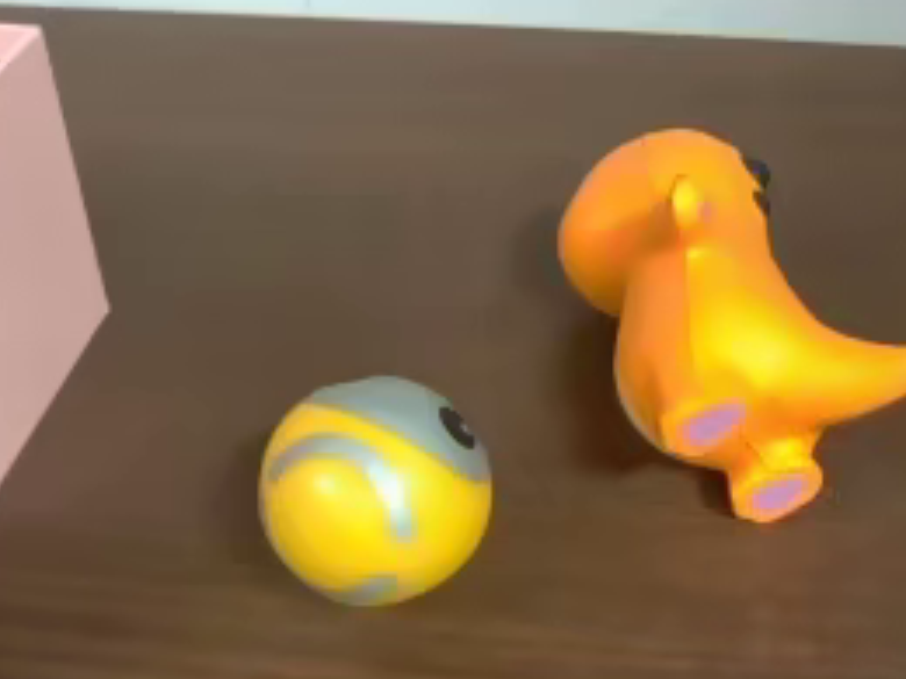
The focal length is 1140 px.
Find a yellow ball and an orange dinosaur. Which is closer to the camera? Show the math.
Yellow ball: pixel (374, 461), depth ≈ 27.9 cm
Orange dinosaur: pixel (736, 374), depth ≈ 30.7 cm
Compare the depths: 27.9 < 30.7
Closer: yellow ball
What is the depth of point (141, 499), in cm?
32.6
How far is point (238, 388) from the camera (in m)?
0.365
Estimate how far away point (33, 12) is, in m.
0.608
